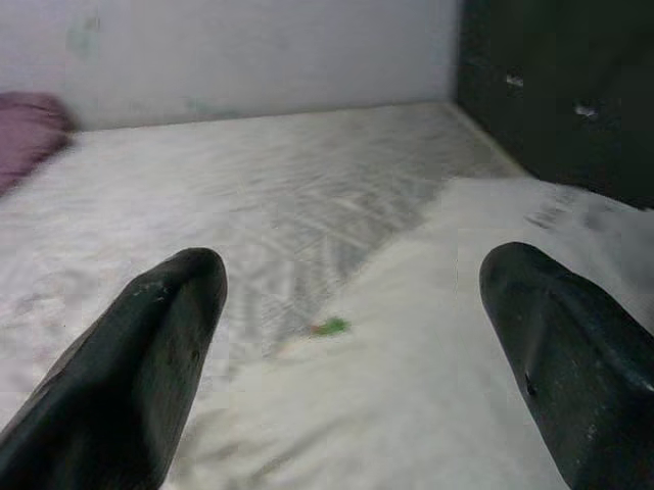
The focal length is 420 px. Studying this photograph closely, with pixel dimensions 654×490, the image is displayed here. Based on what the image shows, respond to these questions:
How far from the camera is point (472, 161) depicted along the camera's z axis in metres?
0.967

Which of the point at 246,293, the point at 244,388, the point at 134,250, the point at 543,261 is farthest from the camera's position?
the point at 134,250

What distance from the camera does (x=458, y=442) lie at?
0.280 metres

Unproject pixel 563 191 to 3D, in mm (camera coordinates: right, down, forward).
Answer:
(295, -67, 526)

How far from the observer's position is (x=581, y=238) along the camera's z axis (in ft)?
1.448

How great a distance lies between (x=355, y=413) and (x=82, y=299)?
1.814 ft

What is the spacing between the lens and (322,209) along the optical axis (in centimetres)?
84.9

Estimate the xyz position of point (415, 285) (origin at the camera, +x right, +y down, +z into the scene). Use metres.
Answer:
(0.083, 0.040, 0.408)

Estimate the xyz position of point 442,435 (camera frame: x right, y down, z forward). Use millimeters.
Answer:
(77, 131, 285)

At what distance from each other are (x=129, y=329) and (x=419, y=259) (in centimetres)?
40.1

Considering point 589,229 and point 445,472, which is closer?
point 445,472

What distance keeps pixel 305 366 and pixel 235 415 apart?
0.072 m

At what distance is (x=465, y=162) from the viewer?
0.965 m

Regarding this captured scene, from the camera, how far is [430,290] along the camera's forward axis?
0.395 m

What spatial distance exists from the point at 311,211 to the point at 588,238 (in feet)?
1.680

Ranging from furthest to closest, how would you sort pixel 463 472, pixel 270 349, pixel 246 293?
pixel 246 293 → pixel 270 349 → pixel 463 472

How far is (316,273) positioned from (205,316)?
592 mm

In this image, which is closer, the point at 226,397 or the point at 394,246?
the point at 226,397

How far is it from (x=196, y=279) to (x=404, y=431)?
256 mm

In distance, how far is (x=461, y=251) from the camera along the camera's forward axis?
1.425 ft

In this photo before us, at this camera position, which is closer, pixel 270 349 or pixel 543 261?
pixel 543 261

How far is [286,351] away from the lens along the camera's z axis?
1.310ft

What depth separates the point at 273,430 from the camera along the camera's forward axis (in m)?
0.330
